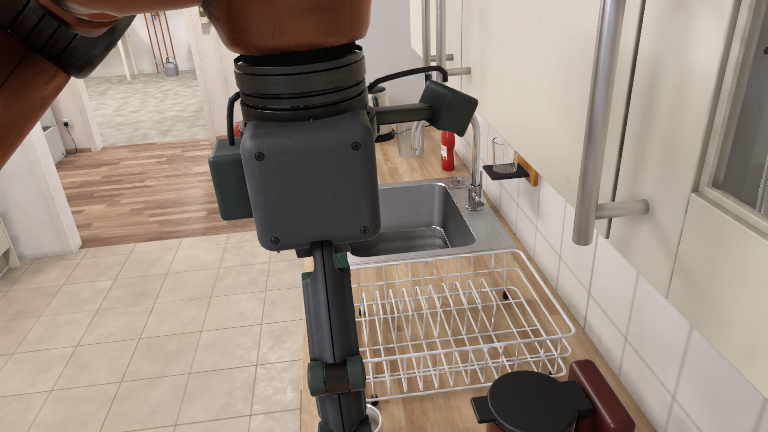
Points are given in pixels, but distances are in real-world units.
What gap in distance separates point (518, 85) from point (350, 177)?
13.09 inches

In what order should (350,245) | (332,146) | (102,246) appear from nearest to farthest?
(332,146) → (350,245) → (102,246)

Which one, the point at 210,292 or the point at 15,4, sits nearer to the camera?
the point at 15,4

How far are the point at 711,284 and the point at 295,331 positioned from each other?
2.539 metres

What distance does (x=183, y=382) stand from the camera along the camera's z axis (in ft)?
7.901

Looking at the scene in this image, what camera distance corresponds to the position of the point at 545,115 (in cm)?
46.7

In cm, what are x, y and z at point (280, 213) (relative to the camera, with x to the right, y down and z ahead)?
(-4.7, -0.1, 24.8)

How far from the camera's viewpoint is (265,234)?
0.253m

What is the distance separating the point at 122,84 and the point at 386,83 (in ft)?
22.433

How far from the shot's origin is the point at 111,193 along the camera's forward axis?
4.370 meters

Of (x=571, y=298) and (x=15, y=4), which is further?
(x=571, y=298)

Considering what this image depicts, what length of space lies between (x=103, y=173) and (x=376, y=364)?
175.13 inches

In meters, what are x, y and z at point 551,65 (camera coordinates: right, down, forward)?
(0.137, -0.123, 0.444)

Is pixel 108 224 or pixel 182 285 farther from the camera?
pixel 108 224

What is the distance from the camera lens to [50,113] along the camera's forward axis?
5075 millimetres

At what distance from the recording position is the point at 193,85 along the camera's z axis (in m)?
7.741

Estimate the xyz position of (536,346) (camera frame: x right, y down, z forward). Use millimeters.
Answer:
(325, 278, 1160)

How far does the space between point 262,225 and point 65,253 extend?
12.496ft

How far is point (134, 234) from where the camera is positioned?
370.8 centimetres

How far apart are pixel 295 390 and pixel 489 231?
1.218 meters

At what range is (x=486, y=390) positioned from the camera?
1055 mm

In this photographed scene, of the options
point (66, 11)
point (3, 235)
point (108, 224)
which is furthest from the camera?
point (108, 224)

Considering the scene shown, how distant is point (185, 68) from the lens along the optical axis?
875.9 centimetres
